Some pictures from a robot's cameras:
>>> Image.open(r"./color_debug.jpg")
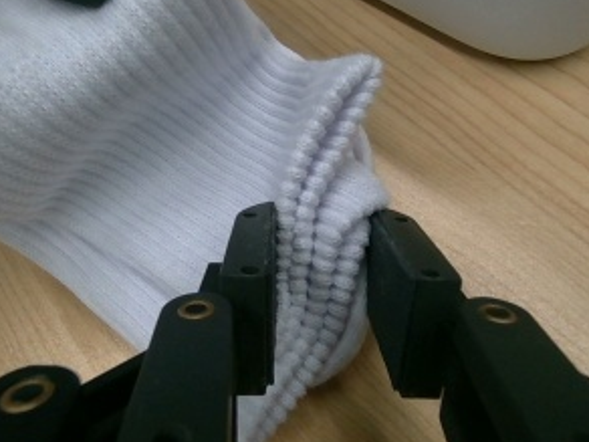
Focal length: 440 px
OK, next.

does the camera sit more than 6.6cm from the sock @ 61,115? yes
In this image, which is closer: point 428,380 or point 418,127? From the camera's viewpoint, the closer of point 428,380 and point 418,127 is point 428,380.
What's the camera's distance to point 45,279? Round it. The depth of point 45,279 is 13cm.
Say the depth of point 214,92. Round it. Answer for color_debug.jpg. The camera depth at point 214,92 is 11cm.
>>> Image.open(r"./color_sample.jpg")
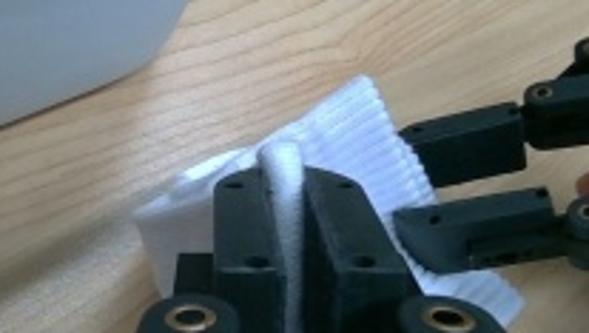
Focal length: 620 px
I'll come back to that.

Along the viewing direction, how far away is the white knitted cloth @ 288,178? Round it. Along the camera's viewing axis, the white knitted cloth @ 288,178 is 12cm out.
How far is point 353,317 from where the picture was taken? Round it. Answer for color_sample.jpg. The camera is separated from point 353,317 by 8cm.
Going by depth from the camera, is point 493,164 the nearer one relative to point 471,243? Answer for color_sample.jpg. no
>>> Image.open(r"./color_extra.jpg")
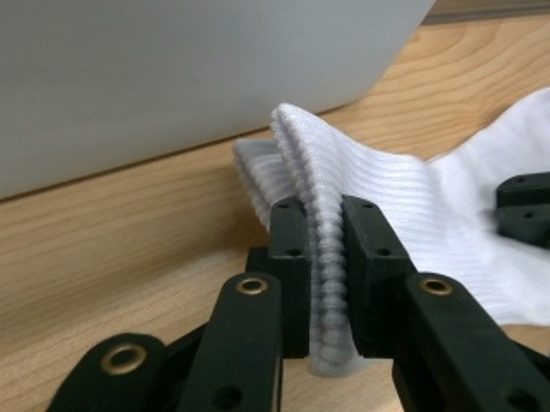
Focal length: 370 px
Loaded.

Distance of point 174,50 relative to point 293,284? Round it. Point 293,284 and point 174,50 are 11cm apart.
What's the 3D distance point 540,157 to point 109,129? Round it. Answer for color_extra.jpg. distance from point 540,157 to point 109,129 is roughly 29cm
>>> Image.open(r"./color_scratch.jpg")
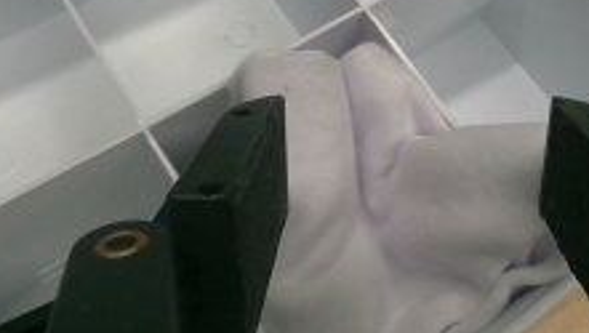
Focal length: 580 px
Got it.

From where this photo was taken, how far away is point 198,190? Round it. The photo places point 198,190 at a depth of 8cm.
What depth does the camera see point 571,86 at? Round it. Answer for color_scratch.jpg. The z-distance from the camera to point 571,86 is 23cm.
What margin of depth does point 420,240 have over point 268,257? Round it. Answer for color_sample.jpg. The depth offset of point 420,240 relative to point 268,257 is 15cm.
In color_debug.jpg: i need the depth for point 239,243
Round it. The photo places point 239,243 at a depth of 8cm.
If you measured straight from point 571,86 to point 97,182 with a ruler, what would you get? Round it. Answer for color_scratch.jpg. The vector from point 571,86 to point 97,182 has a length of 19cm.
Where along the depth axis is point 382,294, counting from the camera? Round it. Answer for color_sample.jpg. Point 382,294 lies at roughly 8cm from the camera.
